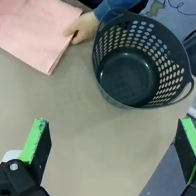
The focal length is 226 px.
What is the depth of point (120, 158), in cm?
65.5
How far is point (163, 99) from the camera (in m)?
0.587
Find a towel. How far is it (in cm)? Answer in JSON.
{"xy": [19, 21], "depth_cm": 73.3}
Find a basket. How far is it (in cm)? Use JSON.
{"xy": [141, 62], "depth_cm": 74.7}
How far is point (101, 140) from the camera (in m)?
0.666
